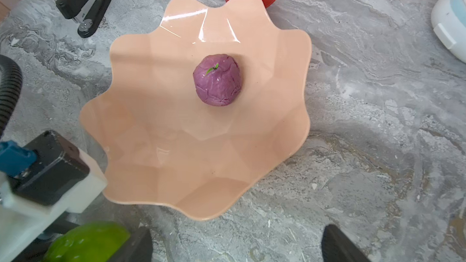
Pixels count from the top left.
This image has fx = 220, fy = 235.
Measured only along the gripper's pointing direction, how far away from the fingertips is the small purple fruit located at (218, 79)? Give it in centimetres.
The small purple fruit located at (218, 79) is 16.3 centimetres ahead.
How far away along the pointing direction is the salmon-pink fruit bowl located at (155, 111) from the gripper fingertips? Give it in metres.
Roughly 0.197 metres ahead of the tips.
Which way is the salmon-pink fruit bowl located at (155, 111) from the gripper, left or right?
From what I can see, left.
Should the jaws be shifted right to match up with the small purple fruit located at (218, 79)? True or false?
False
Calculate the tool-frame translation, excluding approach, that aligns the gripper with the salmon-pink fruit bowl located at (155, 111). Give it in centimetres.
The alignment correction needed for the salmon-pink fruit bowl located at (155, 111) in the gripper's own frame is 10.3 centimetres left and 3.9 centimetres down.
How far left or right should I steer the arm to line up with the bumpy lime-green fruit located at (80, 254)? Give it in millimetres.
It comes to 133 millimetres left.
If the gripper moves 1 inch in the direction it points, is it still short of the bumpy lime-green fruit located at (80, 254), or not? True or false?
True
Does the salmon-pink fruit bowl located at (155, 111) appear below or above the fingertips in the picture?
In the picture, the salmon-pink fruit bowl located at (155, 111) is above the fingertips.
